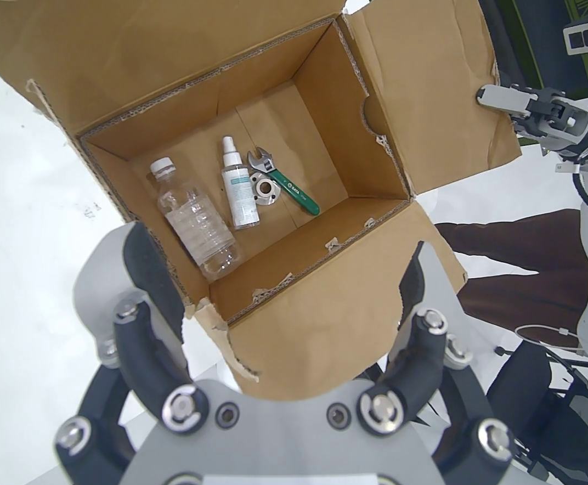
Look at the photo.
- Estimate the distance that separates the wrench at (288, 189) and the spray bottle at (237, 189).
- Around 8.5 centimetres, point to point.
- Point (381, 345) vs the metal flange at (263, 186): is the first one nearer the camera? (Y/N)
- Y
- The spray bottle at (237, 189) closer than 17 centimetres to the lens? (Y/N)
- N
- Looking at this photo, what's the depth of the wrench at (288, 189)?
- Maybe 41.7 centimetres.
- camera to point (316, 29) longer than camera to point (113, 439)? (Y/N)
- Y
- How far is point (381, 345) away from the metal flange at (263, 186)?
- approx 27.6 centimetres
